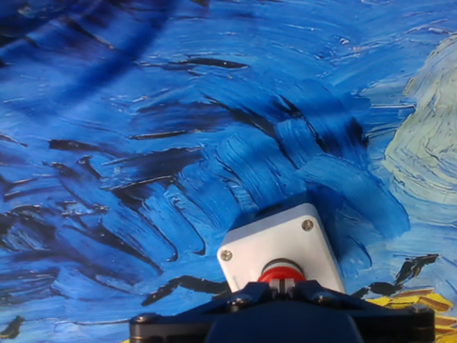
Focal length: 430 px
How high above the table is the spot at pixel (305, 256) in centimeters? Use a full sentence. Measured up from the table, the spot at pixel (305, 256) is at 6.7 cm.
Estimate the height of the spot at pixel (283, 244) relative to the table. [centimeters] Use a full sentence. Measured up from the table, the spot at pixel (283, 244) is at 6.7 cm.
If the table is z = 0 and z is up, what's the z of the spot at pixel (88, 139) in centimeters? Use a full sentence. The spot at pixel (88, 139) is 0.0 cm above the table.
